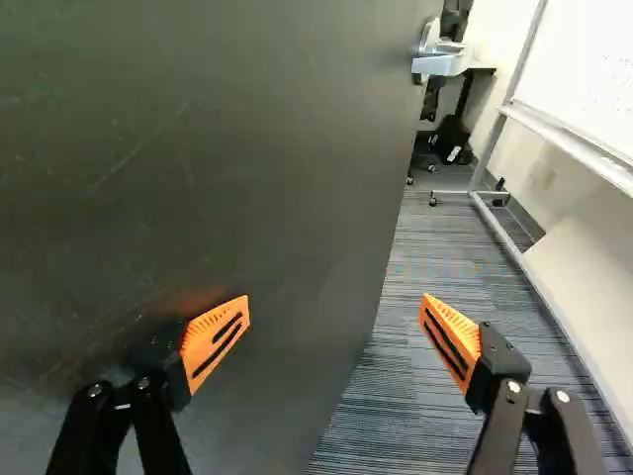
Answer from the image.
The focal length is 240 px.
Relative to the camera, the spot at pixel (511, 379) sits at a depth of 10.9 centimetres.
The spot at pixel (551, 305) appears at a camera distance of 106.0 centimetres.
The range from the camera to the spot at pixel (493, 178) is 194.7 centimetres.
Looking through the camera, the spot at pixel (370, 460) is about 75.9 centimetres away.
The spot at pixel (465, 446) is at a depth of 77.2 centimetres.
Looking through the camera, the spot at pixel (401, 305) is about 118.1 centimetres away.
A string stretched from the spot at pixel (511, 379) to the spot at pixel (465, 446) would measure 97.9 centimetres.
The scene depth at the spot at pixel (511, 315) is 112.0 centimetres.
